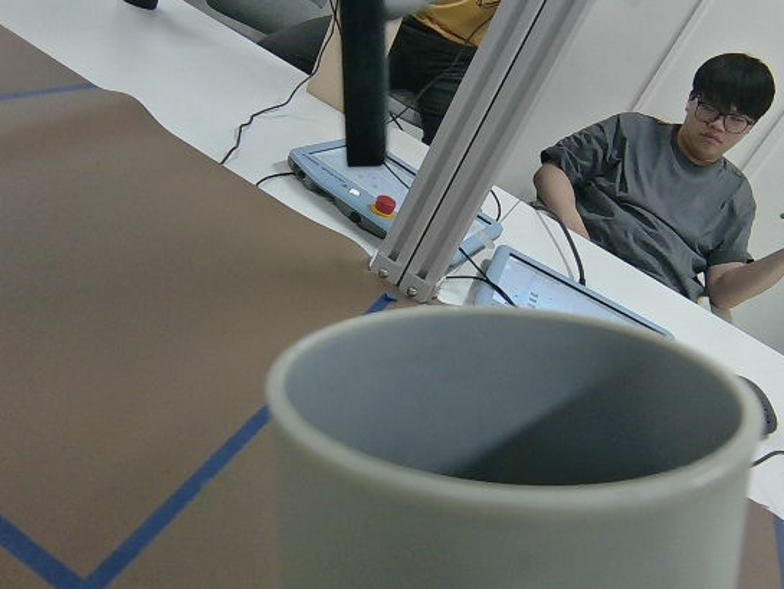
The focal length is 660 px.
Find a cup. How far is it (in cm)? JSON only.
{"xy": [475, 457], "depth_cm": 16.0}
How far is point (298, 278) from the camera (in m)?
0.578
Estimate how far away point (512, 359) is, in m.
0.153
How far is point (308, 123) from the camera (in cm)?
116.4
